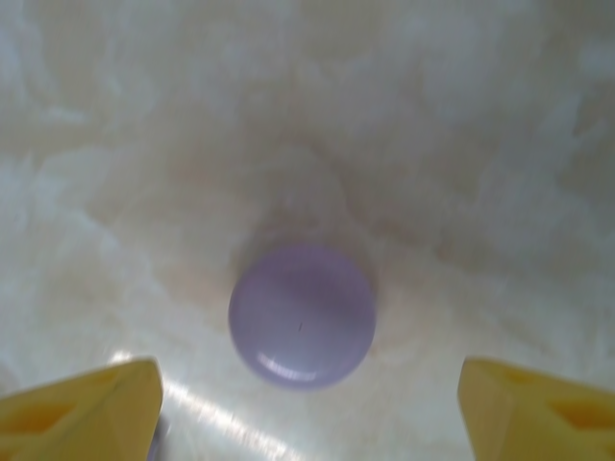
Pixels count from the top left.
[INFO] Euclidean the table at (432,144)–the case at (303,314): 7.5 cm.
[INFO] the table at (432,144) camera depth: 13.4 cm.
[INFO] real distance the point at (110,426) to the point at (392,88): 12.7 cm.
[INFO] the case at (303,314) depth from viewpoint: 12.0 cm.
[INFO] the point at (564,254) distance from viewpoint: 13.5 cm.
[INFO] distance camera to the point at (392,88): 13.3 cm.
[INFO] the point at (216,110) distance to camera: 13.6 cm.
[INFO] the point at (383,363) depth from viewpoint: 14.0 cm.
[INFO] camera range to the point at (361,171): 13.5 cm.
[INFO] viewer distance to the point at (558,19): 12.9 cm.
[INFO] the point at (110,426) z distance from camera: 7.2 cm.
